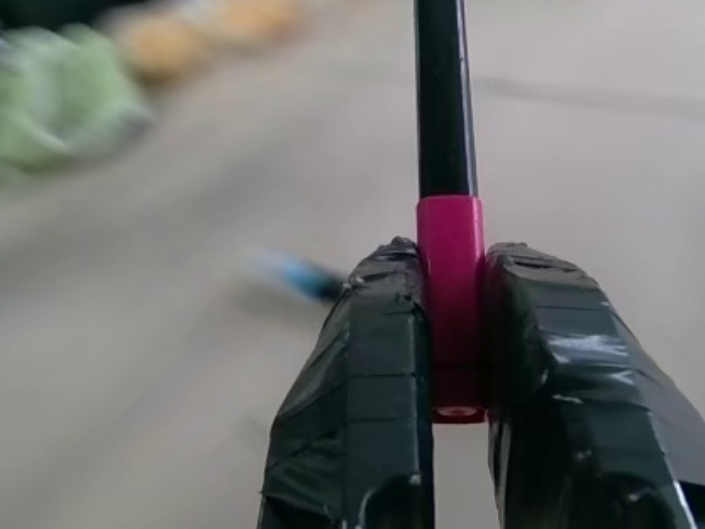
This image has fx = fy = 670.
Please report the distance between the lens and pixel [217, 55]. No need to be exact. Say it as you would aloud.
twenty inches

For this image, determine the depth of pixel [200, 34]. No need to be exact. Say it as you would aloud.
nineteen inches

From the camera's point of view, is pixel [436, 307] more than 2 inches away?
yes

